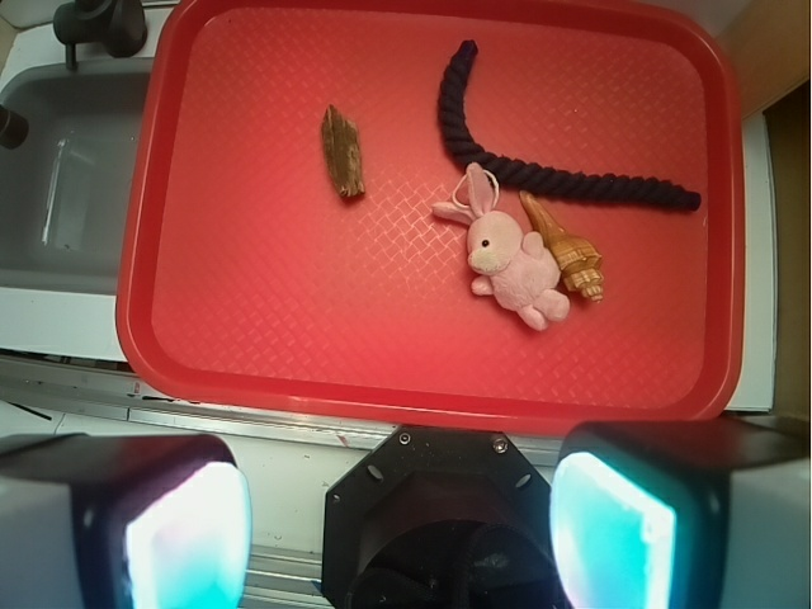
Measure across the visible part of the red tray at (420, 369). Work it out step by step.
Actual size ≈ 42.0 cm
Opposite edges: (130, 217), (741, 217)
Apparent size = 741 - 130 = 611 px
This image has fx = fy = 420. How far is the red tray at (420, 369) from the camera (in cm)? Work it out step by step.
Distance = focal length × actual size / apparent size = 420 × 42.0 / 611 = 28.9 cm
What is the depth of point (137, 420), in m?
0.30
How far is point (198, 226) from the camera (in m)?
0.29
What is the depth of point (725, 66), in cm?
27.0
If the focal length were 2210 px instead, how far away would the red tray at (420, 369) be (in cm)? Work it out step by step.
Distance = focal length × actual size / apparent size = 2210 × 42.0 / 611 = 151.9 cm
